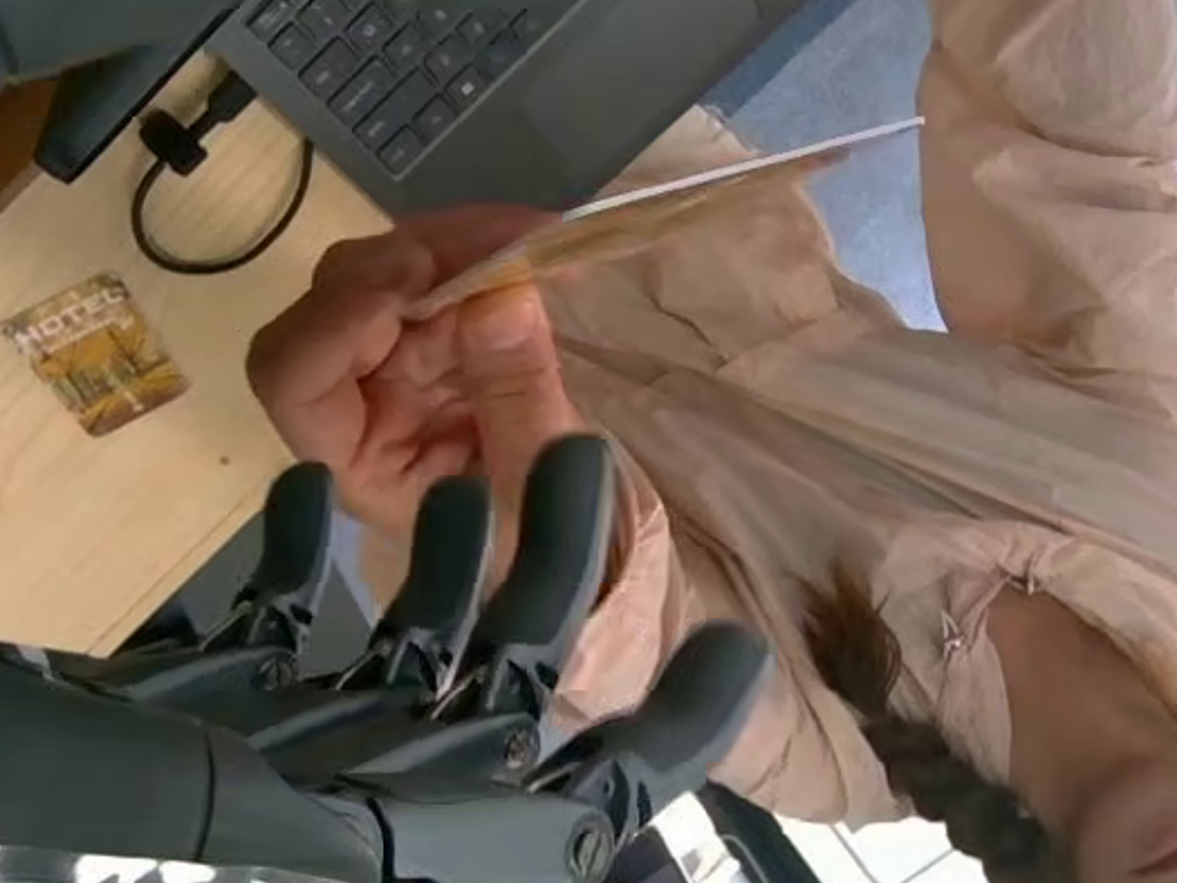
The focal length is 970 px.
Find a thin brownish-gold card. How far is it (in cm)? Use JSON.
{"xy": [84, 341], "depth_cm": 44.8}
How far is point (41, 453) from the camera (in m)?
0.477
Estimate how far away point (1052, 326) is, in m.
0.654
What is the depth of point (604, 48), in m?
0.472
